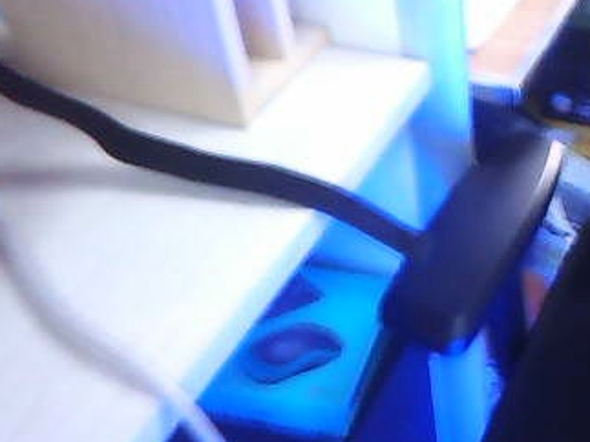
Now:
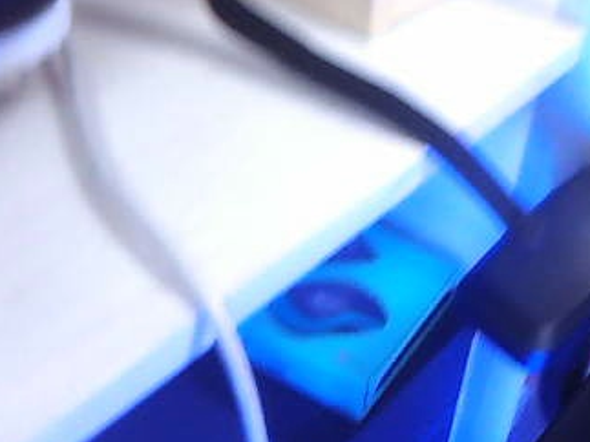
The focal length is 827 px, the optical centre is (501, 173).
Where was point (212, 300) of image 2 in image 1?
[168, 387]
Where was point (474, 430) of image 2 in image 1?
[456, 412]
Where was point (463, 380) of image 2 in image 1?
[432, 374]
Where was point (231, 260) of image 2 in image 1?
[176, 350]
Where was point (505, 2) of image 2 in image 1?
[355, 55]
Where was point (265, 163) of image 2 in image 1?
[184, 262]
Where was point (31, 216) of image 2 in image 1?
[8, 365]
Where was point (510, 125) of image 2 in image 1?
[395, 151]
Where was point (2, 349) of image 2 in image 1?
out of view
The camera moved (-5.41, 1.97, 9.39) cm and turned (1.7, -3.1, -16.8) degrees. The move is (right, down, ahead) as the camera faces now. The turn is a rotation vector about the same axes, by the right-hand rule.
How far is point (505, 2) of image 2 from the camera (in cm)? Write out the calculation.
Match in image 1: (355, 55)
Lens distortion: small
Corrected for the turn = (355, 55) rotated by (-1.7, 3.1, 16.8) degrees = (437, 50)
Shift in x = 437 − 505 = -68 px
Pixels from centre = 437 − 501 = -64 px
Depth = (focal length × move right − pixels from centre × move ahead) / shift = (827 × (-5.41) − (-64) × 9.39) / (-68) = (-4474.07 − (-600.96)) / (-68) = -3873.11 / (-68) = 57.0 cm
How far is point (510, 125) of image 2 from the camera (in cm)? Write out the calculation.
Match in image 1: (395, 151)
Lens distortion: small
Corrected for the turn = (395, 151) rotated by (-1.7, 3.1, 16.8) degrees = (447, 152)
Shift in x = 447 − 510 = -63 px
Pixels from centre = 447 − 501 = -54 px
Depth = (focal length × move right − pixels from centre × move ahead) / shift = (827 × (-5.41) − (-54) × 9.39) / (-63) = (-4474.07 − (-507.06)) / (-63) = -3967.01 / (-63) = 63.0 cm
